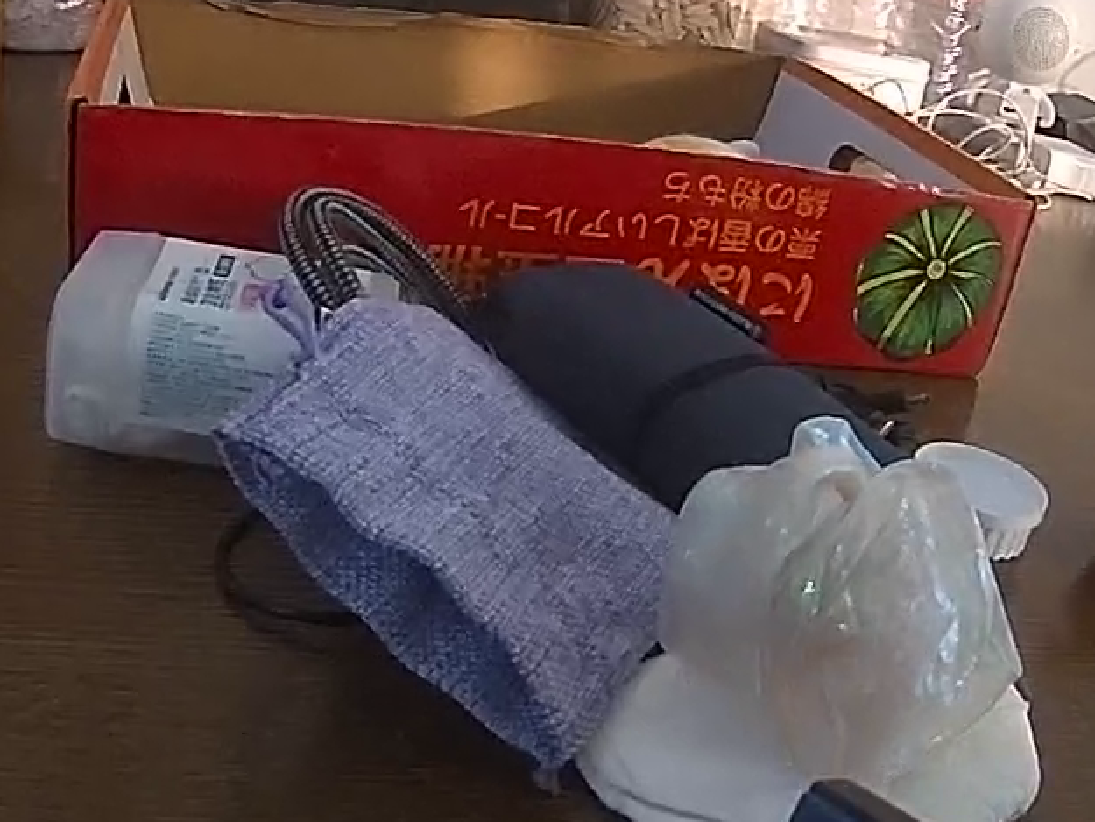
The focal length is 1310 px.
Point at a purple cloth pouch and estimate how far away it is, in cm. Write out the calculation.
Location: (437, 530)
Opposite edges: (291, 373), (633, 674)
Span in pixels = √((633 − 291)² + (674 − 373)²) = 456 px
True span ≈ 8.7 cm
Distance from the camera = focal length × true span / span in pixels = 1310 × 8.7 / 456 = 25.0 cm
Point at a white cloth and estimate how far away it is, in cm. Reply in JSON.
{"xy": [734, 810], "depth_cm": 22.3}
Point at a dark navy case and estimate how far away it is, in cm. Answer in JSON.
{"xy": [647, 372], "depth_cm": 32.4}
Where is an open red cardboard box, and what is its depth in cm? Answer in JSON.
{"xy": [524, 232], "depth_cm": 39.6}
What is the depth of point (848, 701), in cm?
21.7
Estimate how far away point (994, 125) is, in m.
0.767
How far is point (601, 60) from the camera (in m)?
0.595
